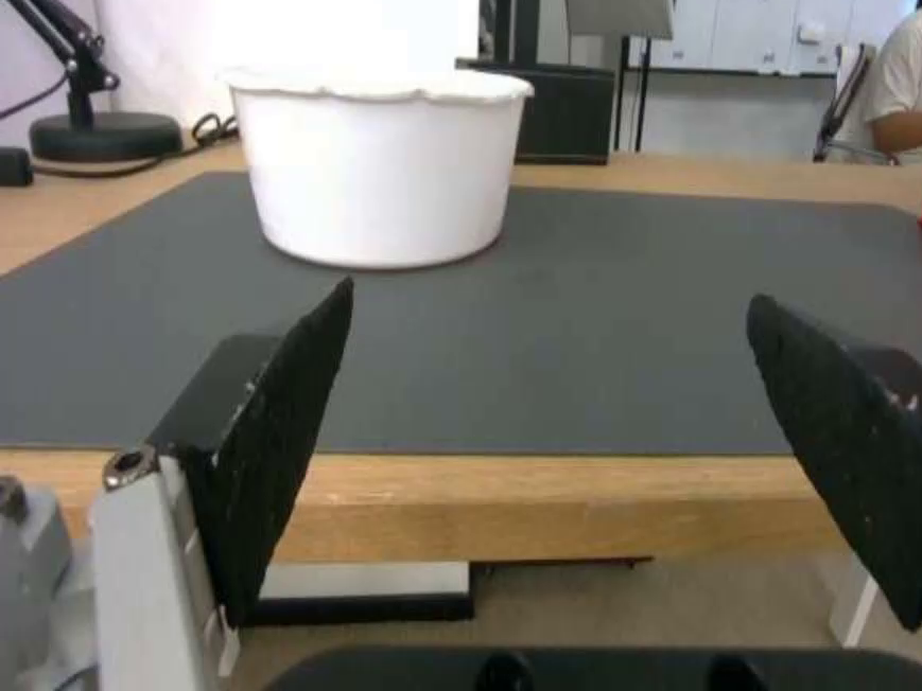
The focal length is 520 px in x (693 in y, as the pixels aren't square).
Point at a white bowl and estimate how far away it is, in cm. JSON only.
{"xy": [383, 175], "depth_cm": 33.8}
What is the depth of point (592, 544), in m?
0.210
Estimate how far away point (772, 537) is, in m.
0.219
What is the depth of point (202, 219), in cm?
43.0
